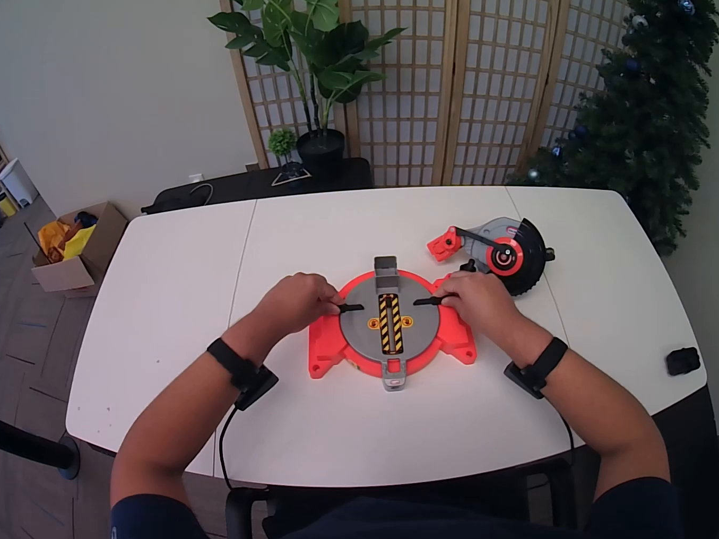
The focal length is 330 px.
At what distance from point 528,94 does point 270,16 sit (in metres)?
1.041

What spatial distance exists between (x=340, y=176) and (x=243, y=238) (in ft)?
2.247

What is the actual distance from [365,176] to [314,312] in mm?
1005

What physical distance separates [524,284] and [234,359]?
458mm

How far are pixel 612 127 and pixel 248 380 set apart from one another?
109.9 centimetres

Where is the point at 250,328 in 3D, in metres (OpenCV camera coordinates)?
(-0.129, 0.070, 0.367)

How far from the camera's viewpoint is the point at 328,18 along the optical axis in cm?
73.3

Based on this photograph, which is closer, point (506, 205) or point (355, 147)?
point (506, 205)

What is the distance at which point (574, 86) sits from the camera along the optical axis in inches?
39.57

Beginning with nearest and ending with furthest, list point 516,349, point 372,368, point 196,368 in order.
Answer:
1. point 196,368
2. point 516,349
3. point 372,368

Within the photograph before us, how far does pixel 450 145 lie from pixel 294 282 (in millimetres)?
1113

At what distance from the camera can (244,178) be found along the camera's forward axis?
1.287 meters

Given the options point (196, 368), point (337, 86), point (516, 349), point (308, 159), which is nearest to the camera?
point (196, 368)

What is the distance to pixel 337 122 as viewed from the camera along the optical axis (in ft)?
3.991

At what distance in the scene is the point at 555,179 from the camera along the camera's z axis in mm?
1032

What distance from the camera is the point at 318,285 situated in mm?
434

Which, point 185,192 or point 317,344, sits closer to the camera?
point 317,344

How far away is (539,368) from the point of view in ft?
1.121

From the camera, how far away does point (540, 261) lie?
0.477 metres

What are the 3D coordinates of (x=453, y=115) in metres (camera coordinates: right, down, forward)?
(0.376, -0.620, 1.165)

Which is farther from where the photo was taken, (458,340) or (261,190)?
(261,190)

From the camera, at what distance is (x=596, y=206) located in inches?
27.11

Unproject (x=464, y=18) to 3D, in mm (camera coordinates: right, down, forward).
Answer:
(360, -881, 847)
